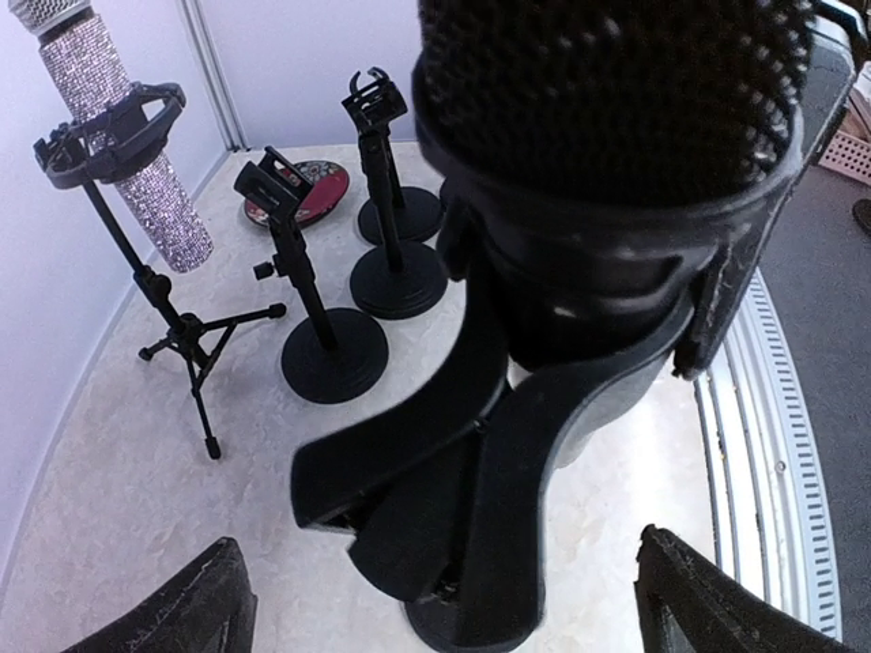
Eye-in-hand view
Would you need to add to the microphone near x=76, y=48's x-coordinate to reach the centre's x?
A: yes
B: no
Answer: A
Between the microphone near x=76, y=48 and the image centre, which has the larger pixel x-coordinate, the object or the centre?
A: the centre
B: the object
Answer: A
